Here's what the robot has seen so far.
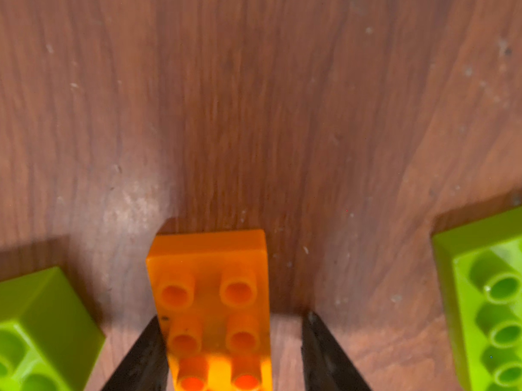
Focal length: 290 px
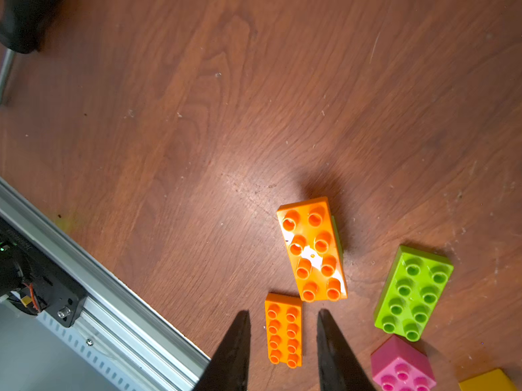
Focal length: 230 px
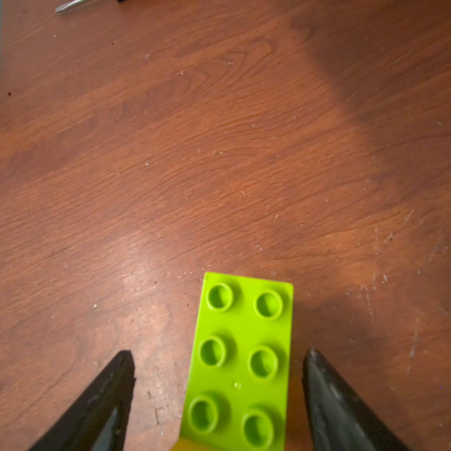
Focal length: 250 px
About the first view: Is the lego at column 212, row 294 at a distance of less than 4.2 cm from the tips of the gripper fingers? Yes.
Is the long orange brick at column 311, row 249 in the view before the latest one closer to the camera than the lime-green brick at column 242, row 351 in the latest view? No.
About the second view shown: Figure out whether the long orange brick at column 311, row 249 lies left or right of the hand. Right.
